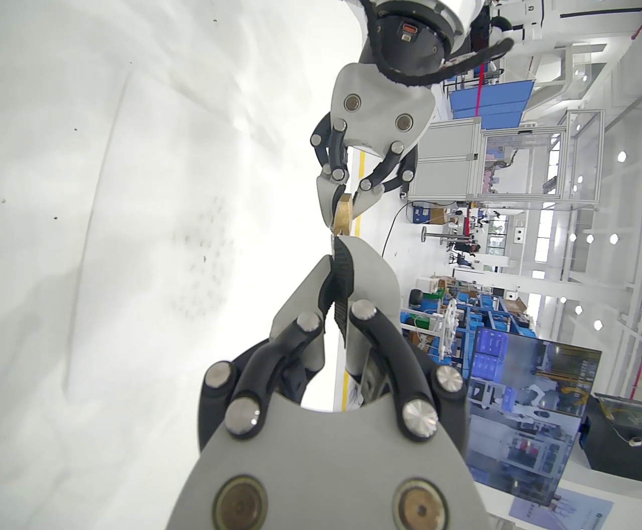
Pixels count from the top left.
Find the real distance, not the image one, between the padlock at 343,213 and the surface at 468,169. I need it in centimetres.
Approx. 302.9 cm
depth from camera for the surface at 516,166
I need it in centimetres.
Approx. 254.4 cm
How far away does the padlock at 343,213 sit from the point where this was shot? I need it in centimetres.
Approx. 17.7 cm
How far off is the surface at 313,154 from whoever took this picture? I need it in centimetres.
Approx. 43.6 cm
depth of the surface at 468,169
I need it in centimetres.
Approx. 259.9 cm
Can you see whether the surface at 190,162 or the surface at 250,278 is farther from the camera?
The surface at 250,278
